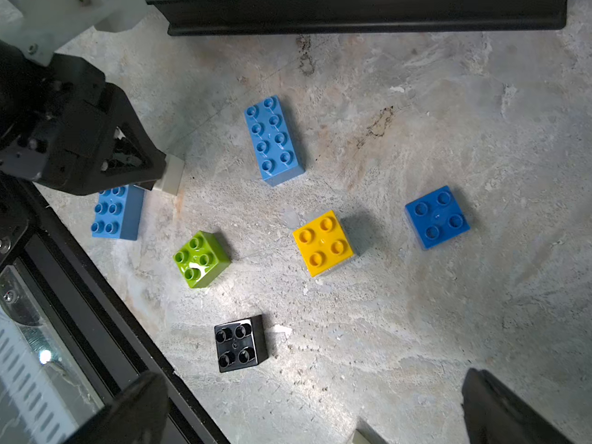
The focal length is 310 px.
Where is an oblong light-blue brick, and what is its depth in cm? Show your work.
Location: (116, 211)
Endpoints: (94, 208), (140, 216)
Span in the image = sqrt((140 - 94)^2 + (216 - 208)^2) = 47 px
Actual span ≈ 4.0 cm
Depth = focal length * actual span / span in the image = 310 * 4.0 / 47 = 26.4 cm
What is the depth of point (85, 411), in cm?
26.5
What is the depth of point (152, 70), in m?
0.304
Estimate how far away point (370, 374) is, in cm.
22.1
